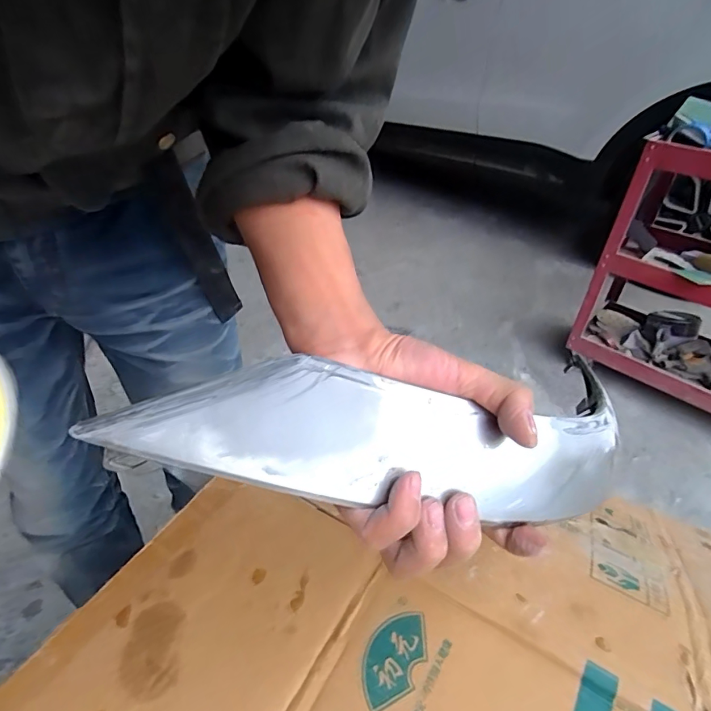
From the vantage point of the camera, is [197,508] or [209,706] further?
[197,508]

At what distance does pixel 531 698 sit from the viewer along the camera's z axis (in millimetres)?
294

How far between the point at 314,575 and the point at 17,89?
0.353m

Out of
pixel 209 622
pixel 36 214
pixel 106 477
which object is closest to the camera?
pixel 209 622

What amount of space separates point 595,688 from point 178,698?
0.283 m

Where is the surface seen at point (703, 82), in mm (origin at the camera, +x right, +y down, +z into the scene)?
(1159, -906, 1551)

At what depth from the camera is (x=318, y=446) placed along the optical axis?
21.4 cm

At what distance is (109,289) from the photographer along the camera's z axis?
1.425 ft

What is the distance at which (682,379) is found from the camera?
1.462 metres

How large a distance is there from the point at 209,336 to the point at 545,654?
43.2 centimetres

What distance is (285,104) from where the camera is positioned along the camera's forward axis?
281mm

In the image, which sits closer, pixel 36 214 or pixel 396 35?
pixel 396 35

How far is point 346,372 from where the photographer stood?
0.224 meters

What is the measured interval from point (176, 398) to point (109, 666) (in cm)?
24.0

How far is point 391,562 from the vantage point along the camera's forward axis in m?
0.226

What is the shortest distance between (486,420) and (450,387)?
0.089ft

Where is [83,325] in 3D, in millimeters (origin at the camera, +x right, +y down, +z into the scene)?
(-277, -30, 461)

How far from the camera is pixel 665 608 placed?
365 millimetres

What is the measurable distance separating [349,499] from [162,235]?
33.5cm

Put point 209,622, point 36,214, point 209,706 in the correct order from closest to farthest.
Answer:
point 209,706
point 209,622
point 36,214

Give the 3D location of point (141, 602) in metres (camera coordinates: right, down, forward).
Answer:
(-0.167, 0.193, 0.346)

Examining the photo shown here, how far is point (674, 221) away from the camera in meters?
1.839

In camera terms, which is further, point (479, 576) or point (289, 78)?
point (479, 576)
